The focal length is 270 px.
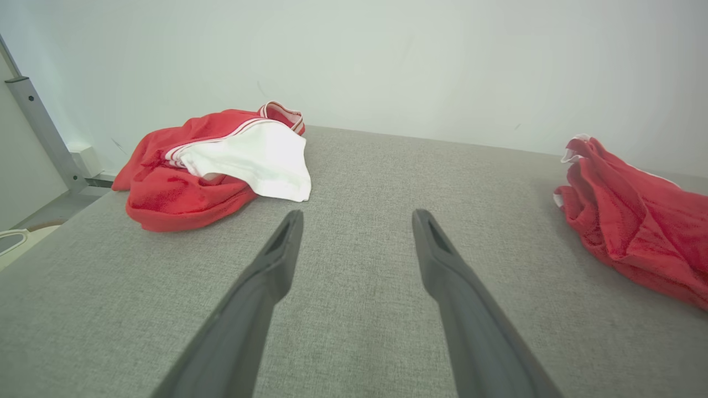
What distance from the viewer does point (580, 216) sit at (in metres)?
0.24

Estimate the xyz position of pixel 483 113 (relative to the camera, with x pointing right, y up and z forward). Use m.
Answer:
(0.283, 0.213, 0.581)

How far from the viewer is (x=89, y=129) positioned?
2.379ft

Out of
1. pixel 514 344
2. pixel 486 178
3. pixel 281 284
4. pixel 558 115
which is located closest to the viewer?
pixel 514 344

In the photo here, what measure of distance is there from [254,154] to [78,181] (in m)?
0.81

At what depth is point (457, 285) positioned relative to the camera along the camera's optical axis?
75 millimetres

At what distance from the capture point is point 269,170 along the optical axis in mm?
274

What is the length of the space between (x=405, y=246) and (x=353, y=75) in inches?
18.45

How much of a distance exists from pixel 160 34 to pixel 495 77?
2.400 feet

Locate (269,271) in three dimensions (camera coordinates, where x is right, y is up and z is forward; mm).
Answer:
(-25, -18, 79)

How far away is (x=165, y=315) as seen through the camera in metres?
0.19

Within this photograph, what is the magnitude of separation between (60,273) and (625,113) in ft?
3.02

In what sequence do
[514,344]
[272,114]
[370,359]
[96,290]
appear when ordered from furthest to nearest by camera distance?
[272,114] > [96,290] > [370,359] > [514,344]

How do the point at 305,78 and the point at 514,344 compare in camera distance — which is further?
the point at 305,78

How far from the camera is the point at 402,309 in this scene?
19.5 centimetres

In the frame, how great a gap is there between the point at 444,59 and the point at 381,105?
0.503ft

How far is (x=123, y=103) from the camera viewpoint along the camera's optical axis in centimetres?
67.3

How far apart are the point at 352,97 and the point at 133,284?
531 millimetres

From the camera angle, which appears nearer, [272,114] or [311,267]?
[311,267]

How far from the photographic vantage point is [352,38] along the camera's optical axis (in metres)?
0.54

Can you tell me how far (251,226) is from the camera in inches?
9.78

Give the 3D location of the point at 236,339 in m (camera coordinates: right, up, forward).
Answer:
(-0.027, -0.030, 0.061)
